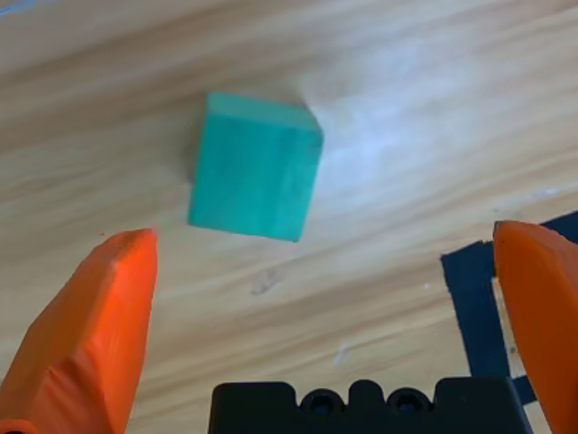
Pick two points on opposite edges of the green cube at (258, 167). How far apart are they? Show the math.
Actual size ≈ 4.0 cm
Opposite edges: (199, 157), (315, 177)
Apparent size = sqrt((315 - 199)^2 + (177 - 157)^2) = 118 px
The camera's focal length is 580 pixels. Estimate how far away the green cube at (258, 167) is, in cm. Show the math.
Distance = focal length * actual size / apparent size = 580 * 4.0 / 118 = 19.7 cm
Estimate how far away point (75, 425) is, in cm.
9.4
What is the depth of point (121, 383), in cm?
10.8
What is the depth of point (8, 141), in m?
0.224
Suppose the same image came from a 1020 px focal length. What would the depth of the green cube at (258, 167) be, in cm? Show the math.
Distance = focal length * actual size / apparent size = 1020 * 4.0 / 118 = 34.6 cm
